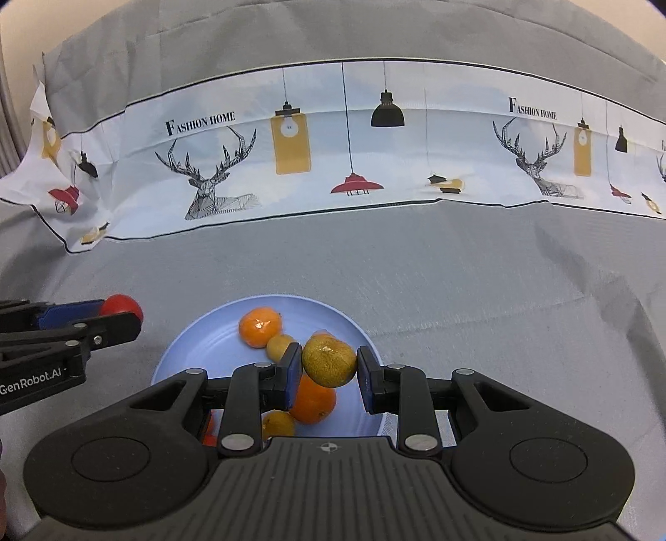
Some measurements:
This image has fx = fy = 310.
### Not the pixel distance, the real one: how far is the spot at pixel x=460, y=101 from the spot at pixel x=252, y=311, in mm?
approx 483 millimeters

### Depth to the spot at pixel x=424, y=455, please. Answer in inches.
It's about 2.1 inches away.

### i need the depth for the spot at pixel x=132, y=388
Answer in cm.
It's about 24.9 centimeters away.

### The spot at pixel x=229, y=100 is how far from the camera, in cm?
Somewhere near 44.2 centimeters.

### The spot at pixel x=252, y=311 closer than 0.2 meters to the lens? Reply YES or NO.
NO

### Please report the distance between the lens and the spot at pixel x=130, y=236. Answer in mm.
Somewhere near 424 millimeters.

